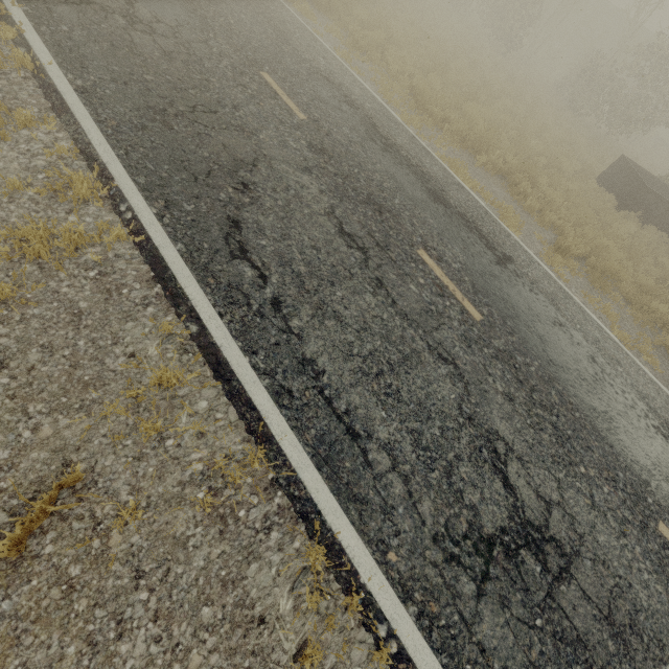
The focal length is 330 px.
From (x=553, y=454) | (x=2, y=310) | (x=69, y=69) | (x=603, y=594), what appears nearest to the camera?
(x=2, y=310)

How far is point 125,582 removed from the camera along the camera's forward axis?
2.36m

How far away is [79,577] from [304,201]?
15.8 feet

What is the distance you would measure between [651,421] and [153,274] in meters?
8.02

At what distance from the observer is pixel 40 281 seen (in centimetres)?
321

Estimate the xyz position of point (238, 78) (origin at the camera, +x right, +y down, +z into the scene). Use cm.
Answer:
(-179, -478, 626)

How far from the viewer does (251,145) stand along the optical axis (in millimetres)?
5312

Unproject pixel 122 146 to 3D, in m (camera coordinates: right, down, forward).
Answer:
(-2.73, -2.42, 4.32)

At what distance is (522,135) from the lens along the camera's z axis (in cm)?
1265

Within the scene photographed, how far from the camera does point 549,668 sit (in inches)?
117

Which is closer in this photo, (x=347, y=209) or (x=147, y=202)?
(x=147, y=202)

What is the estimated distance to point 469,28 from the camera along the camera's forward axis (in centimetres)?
2114

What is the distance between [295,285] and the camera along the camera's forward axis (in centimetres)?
417

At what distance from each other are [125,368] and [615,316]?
31.7 ft

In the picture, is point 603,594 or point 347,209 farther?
point 347,209

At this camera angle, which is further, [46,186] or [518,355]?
[518,355]

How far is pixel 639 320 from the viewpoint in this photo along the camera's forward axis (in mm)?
8180

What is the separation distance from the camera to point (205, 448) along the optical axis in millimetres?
2986

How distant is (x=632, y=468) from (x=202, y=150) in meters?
7.72

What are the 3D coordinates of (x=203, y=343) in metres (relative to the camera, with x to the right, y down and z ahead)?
(-1.35, 0.09, 3.43)

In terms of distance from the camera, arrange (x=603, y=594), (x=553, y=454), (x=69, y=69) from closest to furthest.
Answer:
(x=603, y=594) → (x=553, y=454) → (x=69, y=69)

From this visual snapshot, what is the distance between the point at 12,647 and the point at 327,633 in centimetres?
205

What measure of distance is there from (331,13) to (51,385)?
1523 centimetres
